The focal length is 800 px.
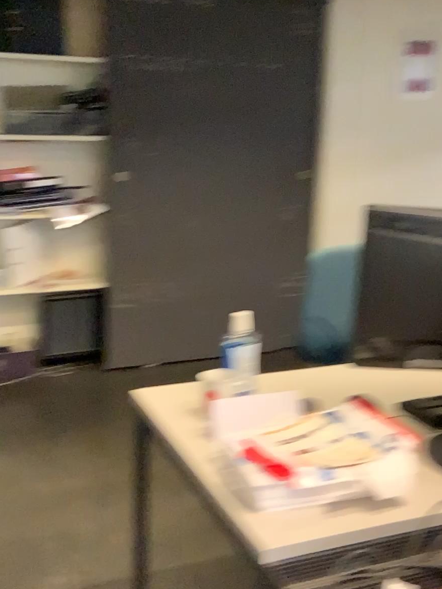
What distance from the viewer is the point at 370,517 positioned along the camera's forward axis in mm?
1506

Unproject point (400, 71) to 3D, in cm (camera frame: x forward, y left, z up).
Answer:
(466, -107, 132)

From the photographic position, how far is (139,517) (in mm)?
2263

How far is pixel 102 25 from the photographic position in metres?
4.09

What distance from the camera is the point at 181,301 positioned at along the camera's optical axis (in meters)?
4.51

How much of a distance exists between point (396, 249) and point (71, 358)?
314 centimetres

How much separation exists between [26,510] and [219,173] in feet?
7.11

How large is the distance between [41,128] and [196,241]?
1025 mm

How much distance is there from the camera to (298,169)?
462 cm

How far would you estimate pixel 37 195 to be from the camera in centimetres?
423

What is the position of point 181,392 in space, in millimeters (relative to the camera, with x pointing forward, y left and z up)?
(2075, 100, -249)

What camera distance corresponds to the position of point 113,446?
3.51 m

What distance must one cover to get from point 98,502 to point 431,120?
3100mm

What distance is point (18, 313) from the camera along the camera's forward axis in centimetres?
444

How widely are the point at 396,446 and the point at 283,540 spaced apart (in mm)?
345

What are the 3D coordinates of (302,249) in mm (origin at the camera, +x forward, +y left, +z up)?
(4755, -484, 270)

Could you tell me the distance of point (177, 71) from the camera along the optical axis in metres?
4.20

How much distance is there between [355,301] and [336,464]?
13.9 inches
